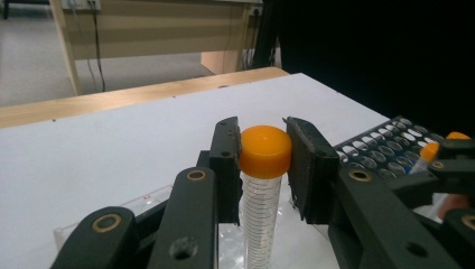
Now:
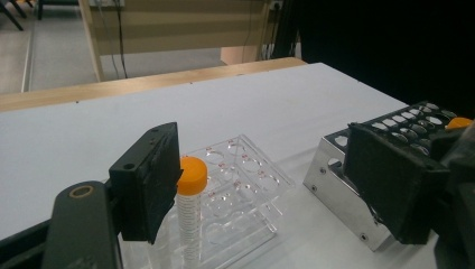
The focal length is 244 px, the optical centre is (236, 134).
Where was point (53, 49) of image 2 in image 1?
[21, 51]
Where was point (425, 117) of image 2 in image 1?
[400, 133]
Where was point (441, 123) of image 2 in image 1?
[415, 140]
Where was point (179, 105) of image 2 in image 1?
[163, 122]
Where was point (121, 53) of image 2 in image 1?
[97, 57]
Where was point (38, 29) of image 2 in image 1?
[4, 29]
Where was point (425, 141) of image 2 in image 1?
[401, 159]
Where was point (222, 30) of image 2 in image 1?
[202, 35]
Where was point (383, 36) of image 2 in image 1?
[358, 45]
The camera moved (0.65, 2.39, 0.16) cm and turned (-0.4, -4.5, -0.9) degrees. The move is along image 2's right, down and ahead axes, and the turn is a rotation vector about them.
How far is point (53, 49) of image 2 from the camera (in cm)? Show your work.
In image 1: (21, 51)
Lens distortion: small
With the camera's turn undone = (21, 51) rotated by (0.4, 4.5, 0.9) degrees = (54, 51)
Shift in y = 51 - 49 = 2 px, too small to triangulate
Estimated depth ~ 228.9 cm
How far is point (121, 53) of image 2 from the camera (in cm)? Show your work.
In image 1: (97, 57)
Lens distortion: small
With the camera's turn undone = (97, 57) rotated by (0.4, 4.5, 0.9) degrees = (122, 56)
Shift in y = 56 - 53 = 3 px, too small to triangulate
Estimated depth ~ 143.2 cm
